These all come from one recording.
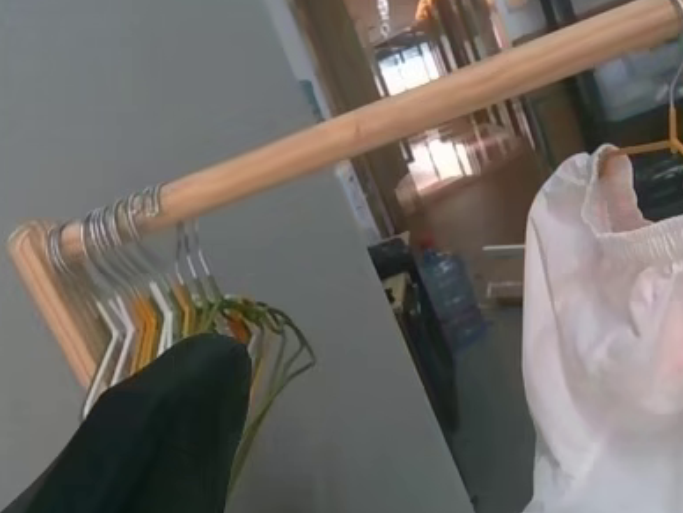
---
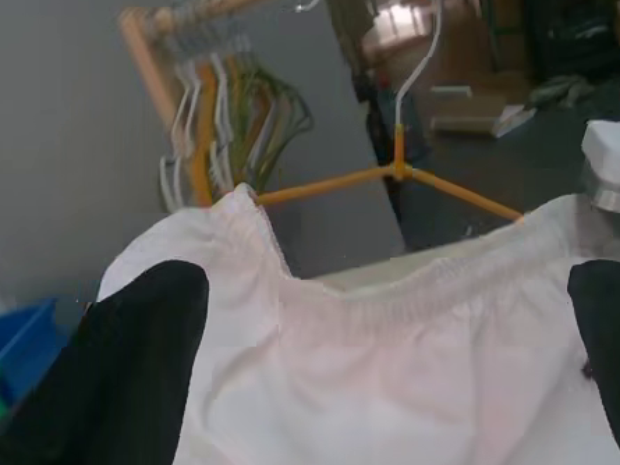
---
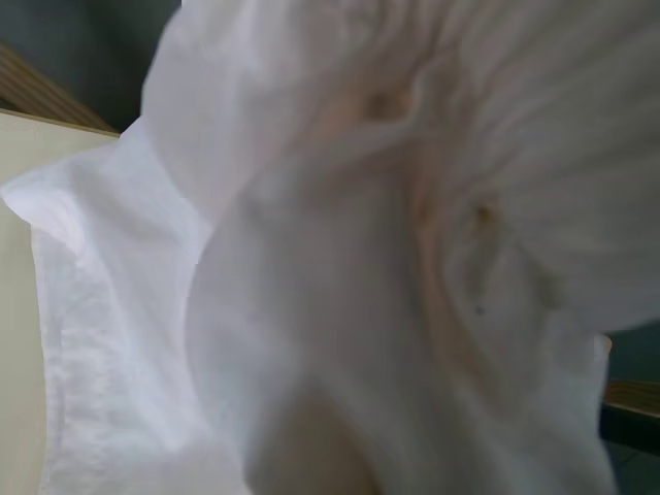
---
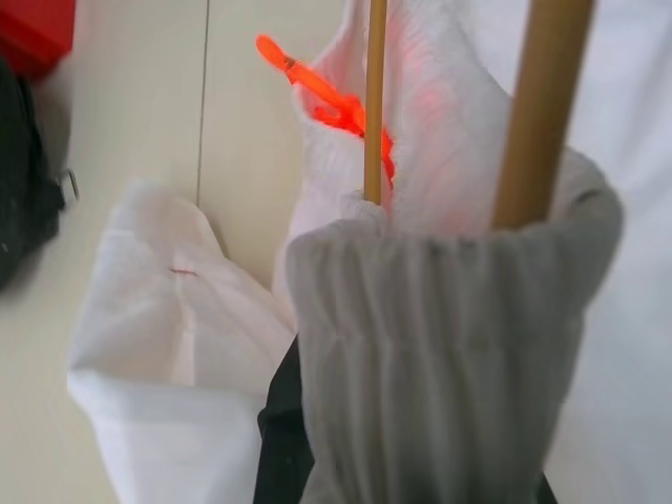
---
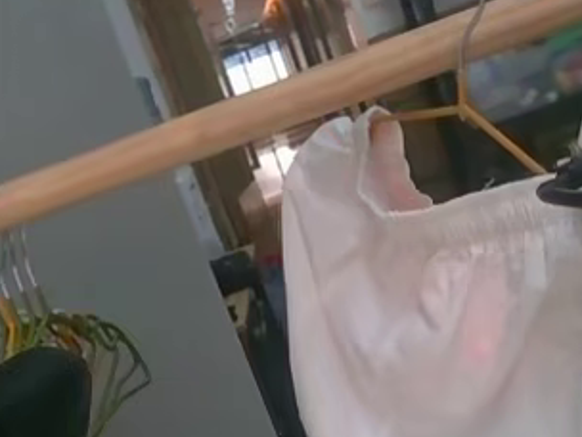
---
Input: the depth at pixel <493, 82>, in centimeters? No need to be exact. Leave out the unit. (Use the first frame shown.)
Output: 39
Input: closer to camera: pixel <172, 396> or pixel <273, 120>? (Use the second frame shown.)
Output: pixel <172, 396>
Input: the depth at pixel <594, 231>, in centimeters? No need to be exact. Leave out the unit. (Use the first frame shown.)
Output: 41
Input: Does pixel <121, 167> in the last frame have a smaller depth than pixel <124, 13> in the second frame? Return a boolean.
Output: true
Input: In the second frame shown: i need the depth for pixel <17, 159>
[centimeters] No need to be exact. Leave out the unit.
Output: 82
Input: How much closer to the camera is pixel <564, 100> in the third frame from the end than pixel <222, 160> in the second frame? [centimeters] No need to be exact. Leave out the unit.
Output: 37
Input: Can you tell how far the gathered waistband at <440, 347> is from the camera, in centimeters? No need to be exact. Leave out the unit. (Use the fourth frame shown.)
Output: 6
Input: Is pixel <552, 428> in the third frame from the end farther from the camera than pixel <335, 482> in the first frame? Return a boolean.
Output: false
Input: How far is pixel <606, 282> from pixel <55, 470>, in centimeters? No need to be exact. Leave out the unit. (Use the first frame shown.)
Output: 39
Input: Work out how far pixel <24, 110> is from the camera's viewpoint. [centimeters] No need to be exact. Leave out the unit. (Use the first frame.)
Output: 67
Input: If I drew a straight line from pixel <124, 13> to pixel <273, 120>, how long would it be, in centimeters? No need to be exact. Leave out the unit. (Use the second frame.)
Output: 18
